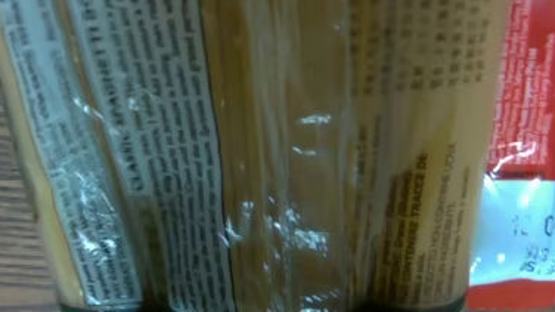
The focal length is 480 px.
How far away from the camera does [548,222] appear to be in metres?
0.096

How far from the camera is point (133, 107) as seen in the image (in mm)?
72

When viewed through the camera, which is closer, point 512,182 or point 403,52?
point 403,52

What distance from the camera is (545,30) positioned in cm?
8.3

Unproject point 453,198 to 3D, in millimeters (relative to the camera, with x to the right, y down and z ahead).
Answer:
(29, 7, 81)

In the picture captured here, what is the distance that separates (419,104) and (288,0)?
25 millimetres

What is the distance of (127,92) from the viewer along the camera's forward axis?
0.070 m

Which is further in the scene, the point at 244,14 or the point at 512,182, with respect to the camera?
the point at 512,182

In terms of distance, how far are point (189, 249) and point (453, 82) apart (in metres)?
0.051

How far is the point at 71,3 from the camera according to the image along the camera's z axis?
64 millimetres

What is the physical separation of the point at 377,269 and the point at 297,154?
0.027 m

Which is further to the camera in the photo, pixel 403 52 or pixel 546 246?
pixel 546 246

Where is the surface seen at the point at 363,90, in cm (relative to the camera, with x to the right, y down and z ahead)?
(1.2, -0.9, 7.0)

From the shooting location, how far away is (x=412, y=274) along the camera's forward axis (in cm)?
8.6

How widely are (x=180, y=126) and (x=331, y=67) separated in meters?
0.024

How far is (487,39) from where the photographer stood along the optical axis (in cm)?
7.0

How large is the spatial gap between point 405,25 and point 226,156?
0.032 meters

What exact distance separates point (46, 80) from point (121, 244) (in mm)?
31

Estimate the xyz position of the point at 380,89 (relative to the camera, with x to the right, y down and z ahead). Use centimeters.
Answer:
(1.5, -1.0, 7.0)

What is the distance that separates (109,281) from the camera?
89mm

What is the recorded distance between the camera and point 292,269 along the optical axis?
0.270 ft
